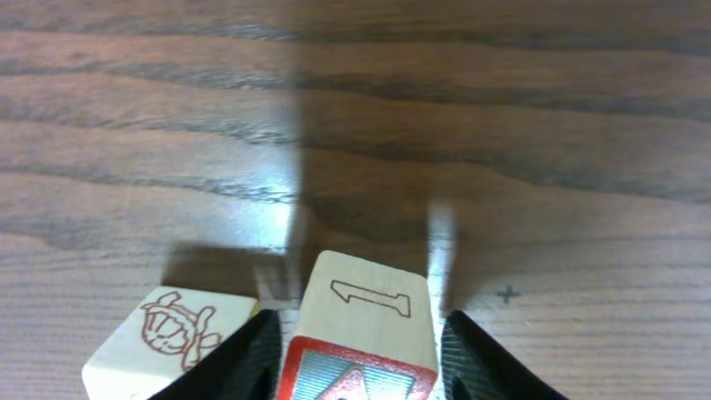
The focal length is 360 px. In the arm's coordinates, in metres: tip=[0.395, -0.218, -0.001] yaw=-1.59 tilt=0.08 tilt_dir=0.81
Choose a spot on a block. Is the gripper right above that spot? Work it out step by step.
Block: at (361, 353)
Spot straight below the gripper: (356, 308)
Error right in the picture ≈ 0.004 m
Error up in the picture ≈ 0.013 m (measured parallel to the ground, though from here the point appears below the landing spot)
Picture right, in the arm's axes = (cos(yaw), sin(yaw)) = (cos(-1.59), sin(-1.59)) = (-0.019, -1.000)
Picture up, in the arm's axes = (-sin(yaw), cos(yaw)) = (1.000, -0.019)
Move = error right × picture right + error up × picture up = 0.004 × (-0.019, -1.000) + 0.013 × (1.000, -0.019) = (0.013, -0.004) m
Goal = tip + move = (0.395, -0.218) + (0.013, -0.004) = (0.408, -0.222) m
Length of the move = √(0.013² + (-0.004)²) = 0.014 m
Lined up (within 0.02 m)? 0.014 < 0.02, so yes
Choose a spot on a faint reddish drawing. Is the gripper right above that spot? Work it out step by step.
Faint reddish drawing: at (173, 335)
Spot straight below the gripper: (356, 308)
Error right in the picture ≈ -0.043 m
Error up in the picture ≈ 0.003 m
Picture right, in the arm's axes = (cos(yaw), sin(yaw)) = (cos(-1.59), sin(-1.59)) = (-0.019, -1.000)
Picture up, in the arm's axes = (-sin(yaw), cos(yaw)) = (1.000, -0.019)
Move = error right × picture right + error up × picture up = -0.043 × (-0.019, -1.000) + 0.003 × (1.000, -0.019) = (0.004, 0.043) m
Goal = tip + move = (0.395, -0.218) + (0.004, 0.043) = (0.399, -0.175) m
Length of the move = √(0.004² + 0.043²) = 0.043 m
Lined up (within 0.02 m)? 0.043 ≥ 0.02, so no
